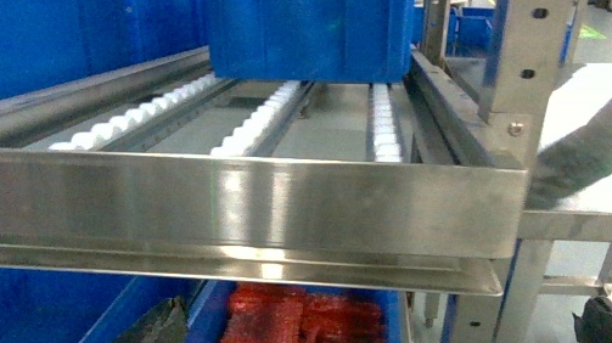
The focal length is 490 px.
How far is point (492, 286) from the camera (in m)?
0.360
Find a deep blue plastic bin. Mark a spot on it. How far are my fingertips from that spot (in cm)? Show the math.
Where the fingertips would meet: pixel (376, 311), depth ~ 10.1 cm
Deep blue plastic bin: pixel (284, 23), depth ~ 75.8 cm
Ahead = object depth - fingertip depth = 75.8 - 10.1 = 65.7 cm
Right of the fingertips ~ -8.6 cm
Down from the fingertips ~ -30.0 cm
Distance = sqrt(ahead**2 + right**2 + down**2) = sqrt(65.7**2 + (-8.6)**2 + (-30.0)**2) = 72.7 cm
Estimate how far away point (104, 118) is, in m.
0.635
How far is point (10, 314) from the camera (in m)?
1.002
